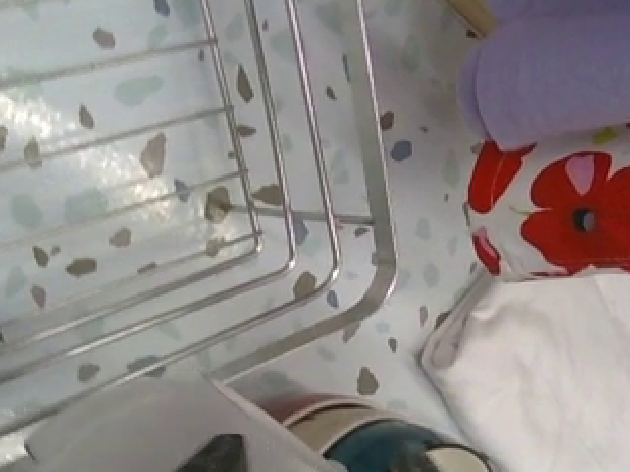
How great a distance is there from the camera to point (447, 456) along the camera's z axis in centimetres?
33.8

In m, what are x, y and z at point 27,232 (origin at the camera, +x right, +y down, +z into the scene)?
(-0.126, -0.001, 0.356)

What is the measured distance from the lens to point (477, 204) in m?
0.347

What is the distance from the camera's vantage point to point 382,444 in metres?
0.334

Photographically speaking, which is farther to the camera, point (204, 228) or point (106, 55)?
point (204, 228)

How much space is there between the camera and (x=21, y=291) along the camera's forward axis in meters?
0.358

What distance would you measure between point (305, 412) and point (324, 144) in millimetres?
147

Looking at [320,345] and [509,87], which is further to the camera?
[320,345]

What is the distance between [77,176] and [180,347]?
3.88 inches

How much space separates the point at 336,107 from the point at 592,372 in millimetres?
284

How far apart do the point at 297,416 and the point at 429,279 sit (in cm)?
15.1

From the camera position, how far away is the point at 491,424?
49.8 cm

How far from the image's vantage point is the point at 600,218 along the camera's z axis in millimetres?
305

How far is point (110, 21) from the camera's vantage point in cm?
36.6

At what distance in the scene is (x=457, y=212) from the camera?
49.2 centimetres

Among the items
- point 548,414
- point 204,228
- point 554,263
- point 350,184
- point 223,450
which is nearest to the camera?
point 223,450

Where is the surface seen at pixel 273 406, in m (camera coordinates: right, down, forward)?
(-0.023, 0.093, 0.425)

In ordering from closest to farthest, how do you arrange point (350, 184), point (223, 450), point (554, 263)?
point (223, 450), point (554, 263), point (350, 184)

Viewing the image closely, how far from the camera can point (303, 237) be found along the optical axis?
0.434 metres

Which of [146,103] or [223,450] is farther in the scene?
[146,103]

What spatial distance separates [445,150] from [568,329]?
0.162m

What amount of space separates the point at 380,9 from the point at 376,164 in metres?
0.156

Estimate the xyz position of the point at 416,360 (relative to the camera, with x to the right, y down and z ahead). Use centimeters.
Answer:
(6.4, 7.8, 49.0)
